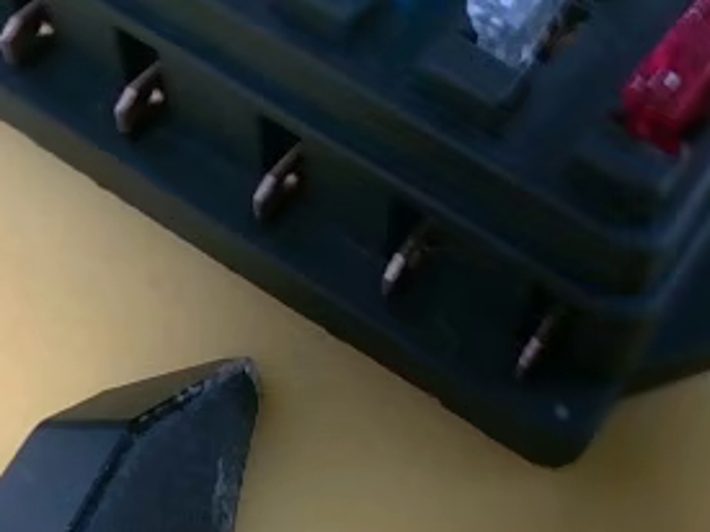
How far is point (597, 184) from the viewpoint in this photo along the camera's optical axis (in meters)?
0.081

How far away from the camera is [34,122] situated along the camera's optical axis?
11.5 centimetres

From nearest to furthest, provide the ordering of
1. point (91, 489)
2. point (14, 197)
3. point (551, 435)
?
point (91, 489)
point (551, 435)
point (14, 197)

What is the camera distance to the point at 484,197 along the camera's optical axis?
0.285 ft

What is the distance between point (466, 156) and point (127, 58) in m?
0.040

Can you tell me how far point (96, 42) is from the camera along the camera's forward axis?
0.353 ft

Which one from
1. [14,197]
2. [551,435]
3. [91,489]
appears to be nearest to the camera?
[91,489]

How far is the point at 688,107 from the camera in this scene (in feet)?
0.263

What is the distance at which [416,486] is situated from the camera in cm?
9.9

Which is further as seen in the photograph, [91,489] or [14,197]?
[14,197]

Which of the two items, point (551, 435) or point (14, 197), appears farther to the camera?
point (14, 197)

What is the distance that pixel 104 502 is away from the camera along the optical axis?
7.0 centimetres

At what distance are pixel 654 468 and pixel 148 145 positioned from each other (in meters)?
0.061

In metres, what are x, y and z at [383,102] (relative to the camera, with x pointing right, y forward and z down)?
(0.003, 0.087, -0.014)

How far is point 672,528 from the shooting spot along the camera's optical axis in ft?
0.312

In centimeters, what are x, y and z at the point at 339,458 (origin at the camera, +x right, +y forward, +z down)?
(-0.1, 10.1, 1.9)

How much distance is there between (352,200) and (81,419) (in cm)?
3.3

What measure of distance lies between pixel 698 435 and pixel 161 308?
0.057 metres

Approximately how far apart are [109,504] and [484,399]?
37 mm

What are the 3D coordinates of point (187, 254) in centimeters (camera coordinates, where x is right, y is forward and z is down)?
(-1.8, 11.3, -0.1)

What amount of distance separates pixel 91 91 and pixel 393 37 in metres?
0.037

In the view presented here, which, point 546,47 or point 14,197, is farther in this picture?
point 14,197

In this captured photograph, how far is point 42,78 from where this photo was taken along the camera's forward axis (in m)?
0.113
